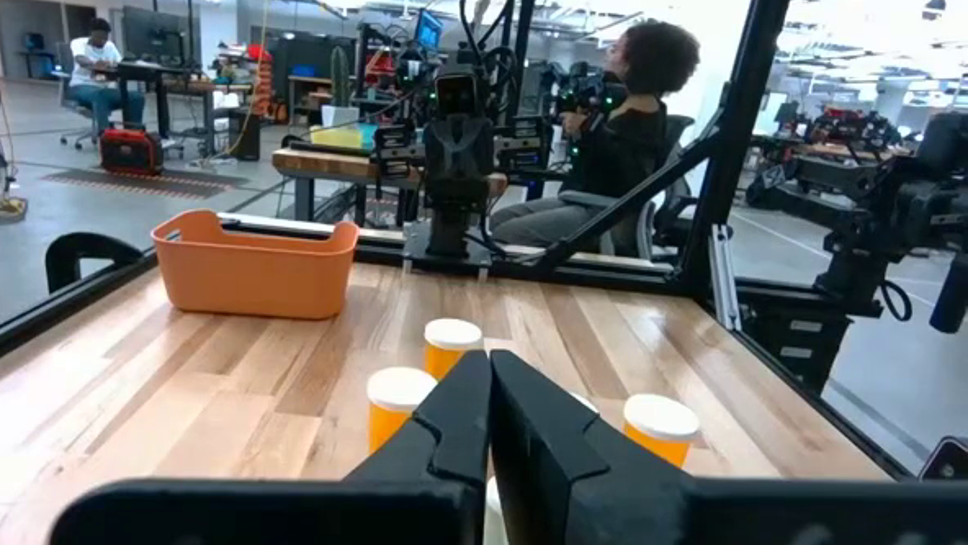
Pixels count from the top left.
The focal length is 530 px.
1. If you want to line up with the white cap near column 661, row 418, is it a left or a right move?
right
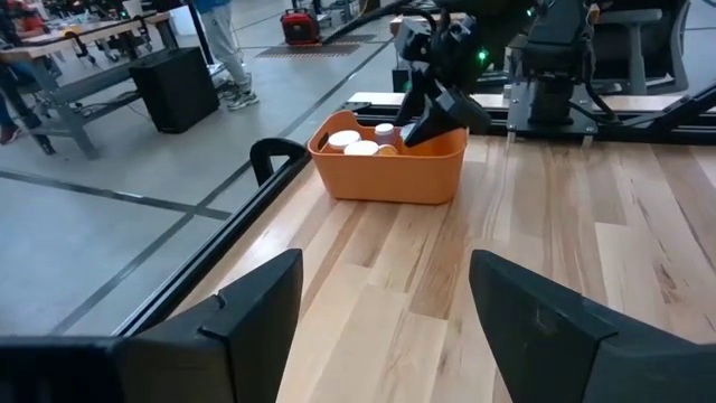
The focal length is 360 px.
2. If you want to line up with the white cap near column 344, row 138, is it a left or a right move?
left
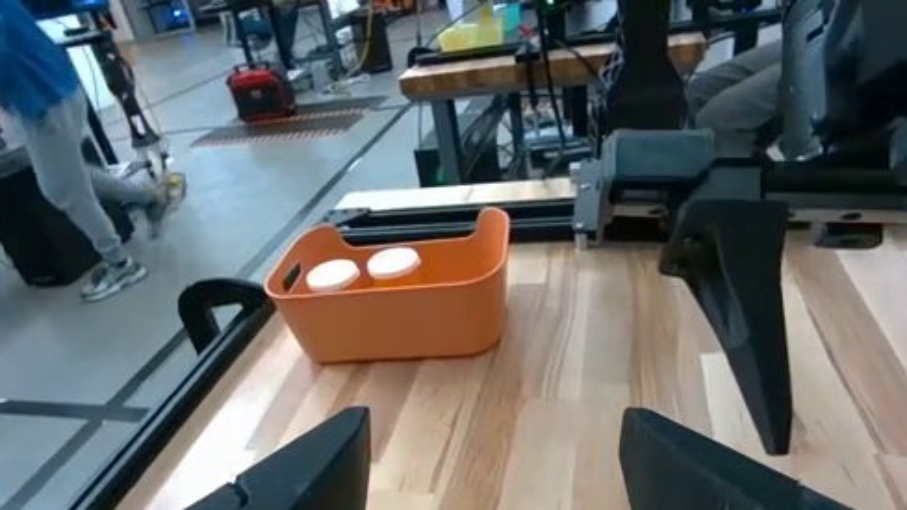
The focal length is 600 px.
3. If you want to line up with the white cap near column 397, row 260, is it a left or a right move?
left
